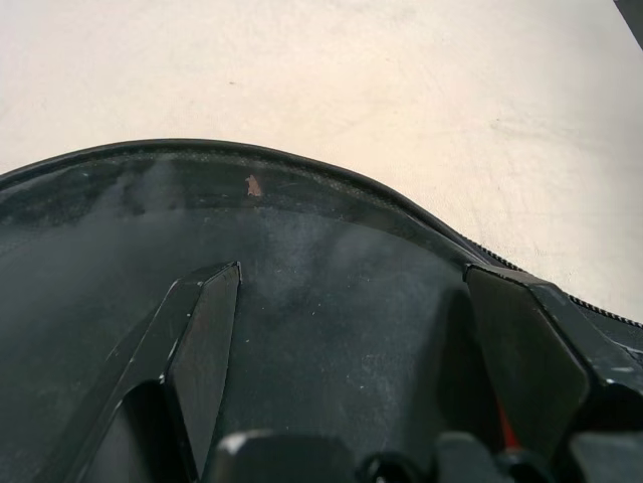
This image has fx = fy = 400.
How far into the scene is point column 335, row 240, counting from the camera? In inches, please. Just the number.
4.6
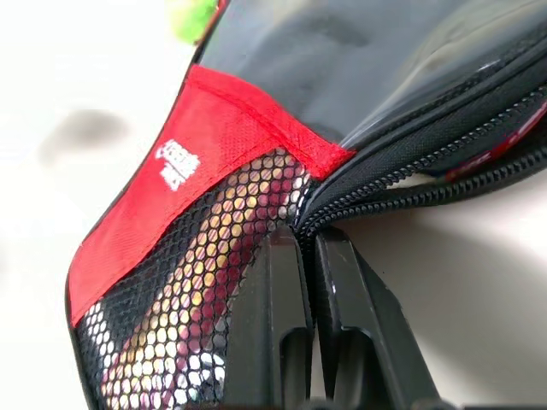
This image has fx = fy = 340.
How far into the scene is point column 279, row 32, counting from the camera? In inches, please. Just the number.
5.1
